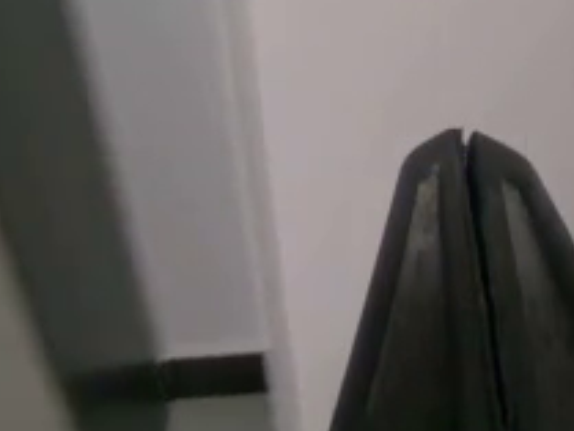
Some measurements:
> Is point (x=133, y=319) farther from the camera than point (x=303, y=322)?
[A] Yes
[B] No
A
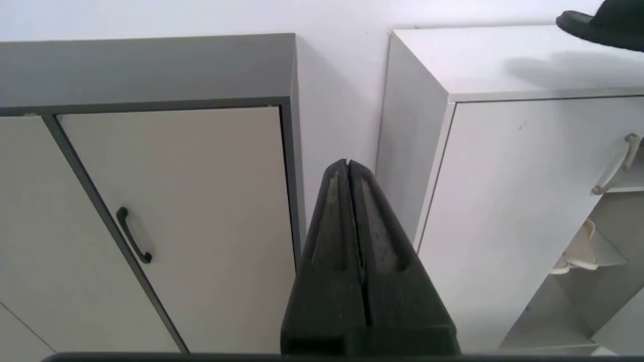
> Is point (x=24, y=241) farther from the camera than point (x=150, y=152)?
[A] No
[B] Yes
B
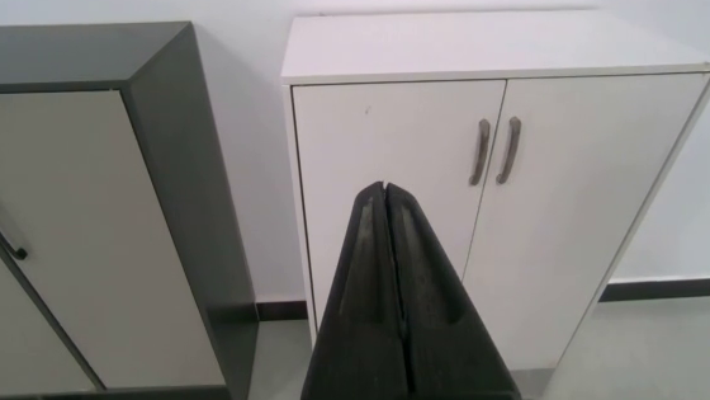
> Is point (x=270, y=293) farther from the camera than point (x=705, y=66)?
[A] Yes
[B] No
A
